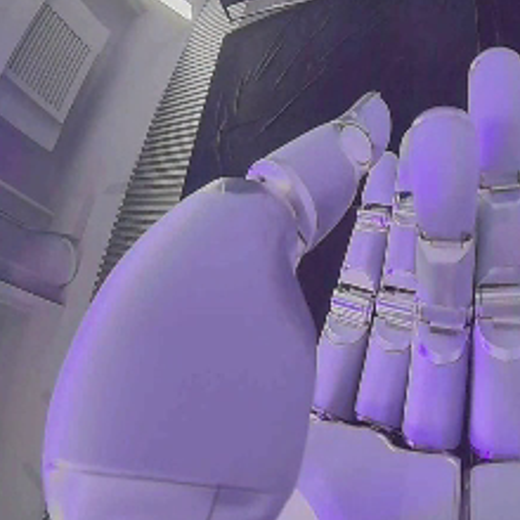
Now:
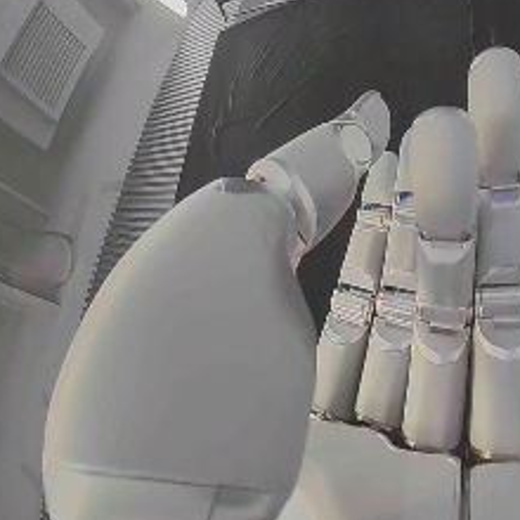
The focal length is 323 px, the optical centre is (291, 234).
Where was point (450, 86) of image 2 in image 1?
[452, 88]
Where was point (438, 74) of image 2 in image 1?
[442, 77]
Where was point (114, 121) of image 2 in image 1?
[119, 123]
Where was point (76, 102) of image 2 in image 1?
[81, 104]
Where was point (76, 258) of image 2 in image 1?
[81, 259]
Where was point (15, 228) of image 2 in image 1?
[19, 228]
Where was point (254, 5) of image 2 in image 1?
[260, 8]
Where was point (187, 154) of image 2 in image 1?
[192, 157]
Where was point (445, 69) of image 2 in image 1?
[449, 72]
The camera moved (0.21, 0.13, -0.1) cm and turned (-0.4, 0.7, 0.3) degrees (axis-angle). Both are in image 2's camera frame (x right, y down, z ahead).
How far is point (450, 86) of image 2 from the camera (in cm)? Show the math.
Match in image 1: (452, 88)
Lens distortion: too large to triangulate
Depth by eye: about 81.5 cm
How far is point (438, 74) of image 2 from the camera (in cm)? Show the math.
Match in image 1: (442, 77)
Lens distortion: too large to triangulate
Depth by eye: about 84.1 cm
